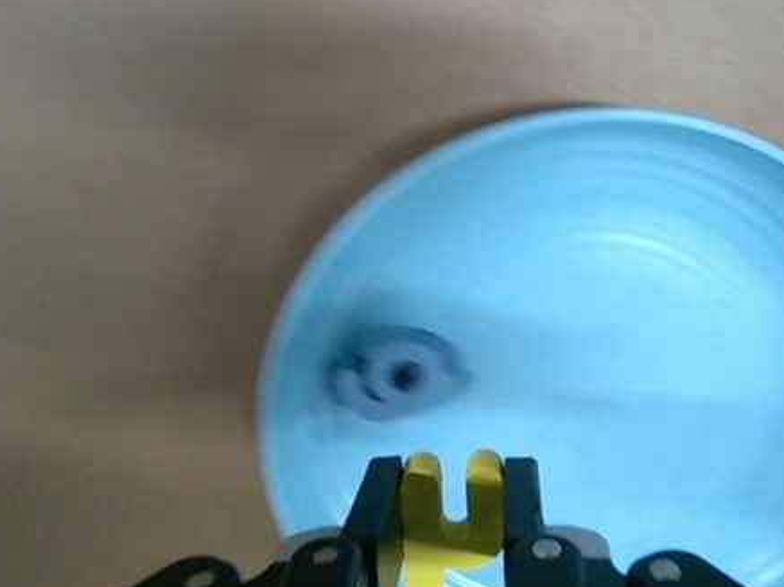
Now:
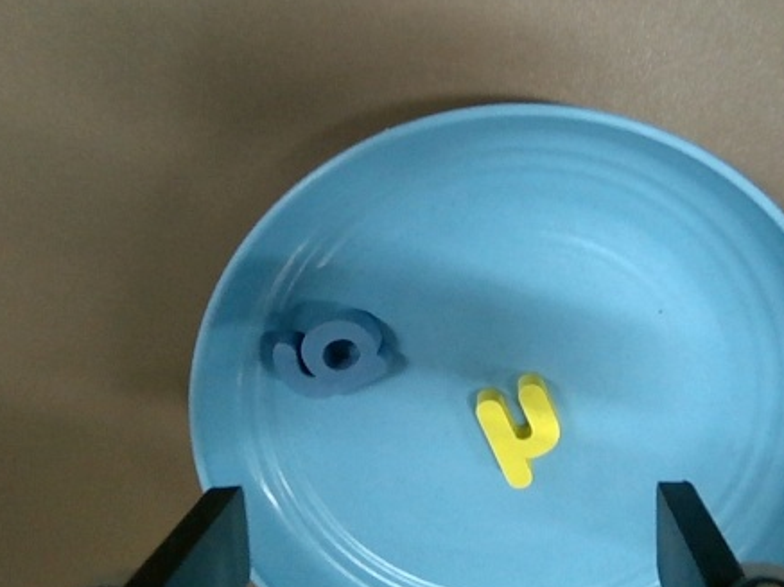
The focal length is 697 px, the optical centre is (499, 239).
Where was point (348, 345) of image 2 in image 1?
[413, 366]
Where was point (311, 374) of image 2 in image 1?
[378, 398]
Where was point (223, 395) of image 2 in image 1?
[292, 430]
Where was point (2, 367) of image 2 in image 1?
[62, 420]
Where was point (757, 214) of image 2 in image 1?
out of view
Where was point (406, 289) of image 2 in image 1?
[466, 305]
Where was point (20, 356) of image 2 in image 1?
[80, 408]
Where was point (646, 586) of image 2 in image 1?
hidden
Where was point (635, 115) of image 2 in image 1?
[683, 109]
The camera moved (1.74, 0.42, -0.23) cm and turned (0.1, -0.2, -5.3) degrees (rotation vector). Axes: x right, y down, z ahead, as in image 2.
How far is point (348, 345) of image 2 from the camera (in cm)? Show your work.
Match in image 1: (413, 366)
Lens distortion: small
With the camera's turn undone = (413, 366) rotated by (-0.1, 0.2, 5.3) degrees = (404, 359)
Shift in x = 404 − 348 = 56 px
Pixels from centre = 404 − 499 = -95 px
Depth = (focal length × move right − pixels from centre × move ahead) / shift = (697 × 1.74 − (-95) × (-0.23)) / 56 = (1212.78 − 21.85) / 56 = 1190.93 / 56 = 21.3 cm
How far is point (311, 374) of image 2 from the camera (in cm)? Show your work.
Match in image 1: (378, 398)
Lens distortion: small
With the camera's turn undone = (378, 398) rotated by (-0.1, 0.2, 5.3) degrees = (366, 387)
Shift in x = 366 − 311 = 55 px
Pixels from centre = 366 − 499 = -133 px
Depth = (focal length × move right − pixels from centre × move ahead) / shift = (697 × 1.74 − (-133) × (-0.23)) / 55 = (1212.78 − 30.59) / 55 = 1182.19 / 55 = 21.5 cm
